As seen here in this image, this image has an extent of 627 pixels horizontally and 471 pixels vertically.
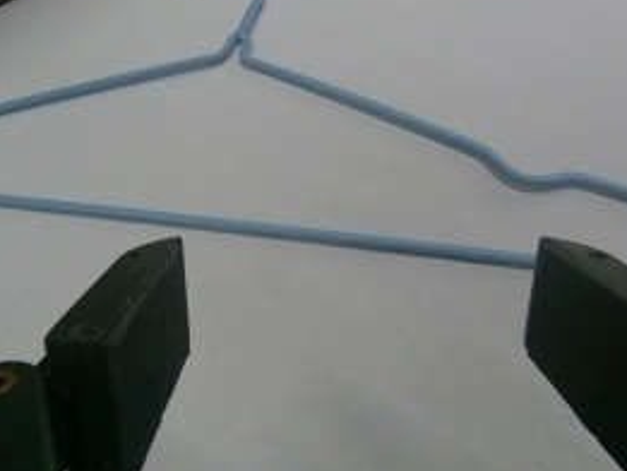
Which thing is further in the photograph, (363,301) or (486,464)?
(363,301)

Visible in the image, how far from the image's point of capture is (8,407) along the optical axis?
0.061m

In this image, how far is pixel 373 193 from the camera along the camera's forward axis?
20.8 cm

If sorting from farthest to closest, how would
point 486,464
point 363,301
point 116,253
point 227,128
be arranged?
point 227,128 → point 116,253 → point 363,301 → point 486,464

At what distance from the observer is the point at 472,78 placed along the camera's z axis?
239 millimetres

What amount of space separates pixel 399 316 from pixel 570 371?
8.9cm

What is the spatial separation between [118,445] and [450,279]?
0.137 meters

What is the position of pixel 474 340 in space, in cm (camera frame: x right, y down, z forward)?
(5.3, 3.4, 17.0)

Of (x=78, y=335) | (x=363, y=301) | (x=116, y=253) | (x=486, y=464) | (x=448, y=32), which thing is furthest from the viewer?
(x=448, y=32)

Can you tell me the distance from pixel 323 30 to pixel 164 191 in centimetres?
12.1

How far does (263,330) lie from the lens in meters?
0.179

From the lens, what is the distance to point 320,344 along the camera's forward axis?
0.174 metres

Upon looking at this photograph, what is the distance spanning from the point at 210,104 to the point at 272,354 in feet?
0.428

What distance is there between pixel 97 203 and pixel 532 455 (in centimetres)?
18.7

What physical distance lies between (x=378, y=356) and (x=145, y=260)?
0.102m

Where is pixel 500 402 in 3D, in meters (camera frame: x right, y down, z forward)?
(0.057, 0.051, 0.158)

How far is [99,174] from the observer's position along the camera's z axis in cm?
23.0

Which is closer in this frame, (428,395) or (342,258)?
(428,395)

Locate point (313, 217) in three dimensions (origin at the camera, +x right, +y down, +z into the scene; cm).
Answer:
(0.0, -0.7, 20.5)

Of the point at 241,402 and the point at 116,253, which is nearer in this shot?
the point at 241,402

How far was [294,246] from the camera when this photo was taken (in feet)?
0.649

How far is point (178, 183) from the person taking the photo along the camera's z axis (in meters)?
0.221

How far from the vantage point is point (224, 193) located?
8.51 inches
